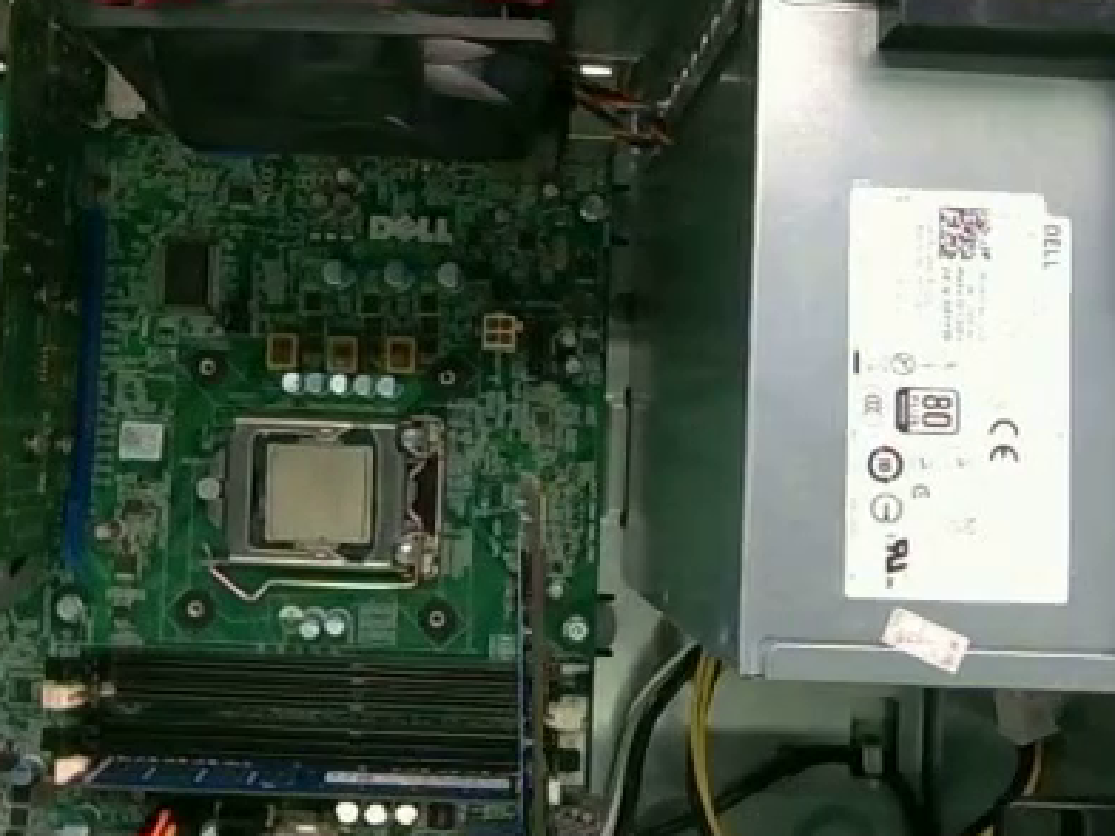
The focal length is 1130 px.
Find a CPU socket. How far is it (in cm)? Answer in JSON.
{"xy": [322, 496], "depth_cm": 34.5}
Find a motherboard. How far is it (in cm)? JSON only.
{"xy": [214, 499], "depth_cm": 34.7}
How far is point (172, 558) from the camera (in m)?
0.35
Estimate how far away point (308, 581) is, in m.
0.35
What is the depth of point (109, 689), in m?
0.34
